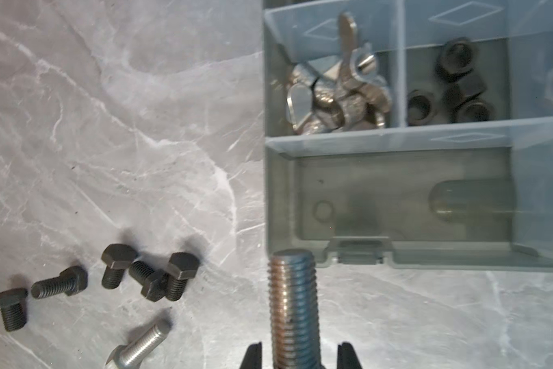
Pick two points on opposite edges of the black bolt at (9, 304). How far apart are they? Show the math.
True span ≈ 3.6 cm
Edge pixels: (6, 291), (16, 329)
Span in the image = sqrt((16 - 6)^2 + (329 - 291)^2) = 39 px
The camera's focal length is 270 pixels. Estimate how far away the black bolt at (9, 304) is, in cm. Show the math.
Depth = focal length * true span / span in the image = 270 * 3.6 / 39 = 24.9 cm
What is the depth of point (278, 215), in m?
0.169
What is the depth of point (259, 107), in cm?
21.1
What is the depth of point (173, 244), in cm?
22.9
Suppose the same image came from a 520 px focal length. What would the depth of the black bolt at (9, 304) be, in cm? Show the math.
Depth = focal length * true span / span in the image = 520 * 3.6 / 39 = 48.0 cm
